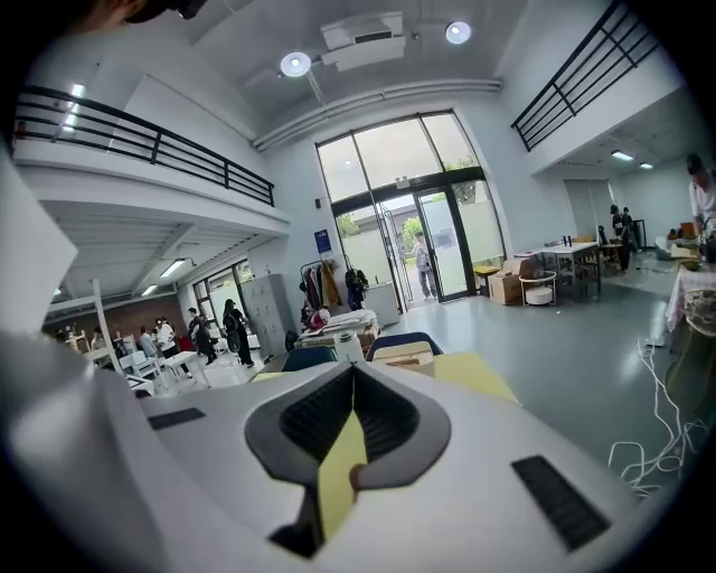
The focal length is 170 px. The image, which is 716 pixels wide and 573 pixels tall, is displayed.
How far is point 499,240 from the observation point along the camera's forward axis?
298.1 cm

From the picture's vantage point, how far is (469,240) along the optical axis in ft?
10.273

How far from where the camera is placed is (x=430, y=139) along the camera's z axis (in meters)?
2.973

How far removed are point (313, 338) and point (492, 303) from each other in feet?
10.085

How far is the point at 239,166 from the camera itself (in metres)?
2.485

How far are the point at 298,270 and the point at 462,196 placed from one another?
3.949m

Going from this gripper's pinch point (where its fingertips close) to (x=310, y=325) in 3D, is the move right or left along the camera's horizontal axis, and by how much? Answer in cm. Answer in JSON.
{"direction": "left", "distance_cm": 75.9}

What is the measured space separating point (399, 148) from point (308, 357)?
4309mm

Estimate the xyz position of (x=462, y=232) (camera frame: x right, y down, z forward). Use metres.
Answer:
(2.204, -1.045, 3.123)

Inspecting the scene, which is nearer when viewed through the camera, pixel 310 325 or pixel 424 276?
pixel 310 325

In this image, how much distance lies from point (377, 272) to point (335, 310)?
3.917ft

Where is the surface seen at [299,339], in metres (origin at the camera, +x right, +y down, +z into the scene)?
(-0.927, 0.923, 2.548)

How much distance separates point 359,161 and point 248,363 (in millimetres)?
5218

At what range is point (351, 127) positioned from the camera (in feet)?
10.403

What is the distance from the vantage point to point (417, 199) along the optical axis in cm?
323.9

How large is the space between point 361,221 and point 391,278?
4.546ft

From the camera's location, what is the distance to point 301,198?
3.456 metres

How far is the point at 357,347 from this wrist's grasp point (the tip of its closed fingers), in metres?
0.534

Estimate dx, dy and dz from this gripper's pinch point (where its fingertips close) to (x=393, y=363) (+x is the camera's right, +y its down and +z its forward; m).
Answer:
(0.127, 0.218, 0.419)

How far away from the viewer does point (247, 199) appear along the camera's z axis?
2.387 meters

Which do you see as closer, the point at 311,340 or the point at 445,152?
the point at 311,340

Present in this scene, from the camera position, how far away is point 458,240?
124.96 inches

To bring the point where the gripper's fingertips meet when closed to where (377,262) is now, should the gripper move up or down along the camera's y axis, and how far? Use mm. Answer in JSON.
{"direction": "up", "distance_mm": 472}

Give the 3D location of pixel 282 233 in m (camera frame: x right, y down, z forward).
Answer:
(-1.615, -1.056, 3.403)

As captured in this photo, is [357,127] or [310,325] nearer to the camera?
[310,325]
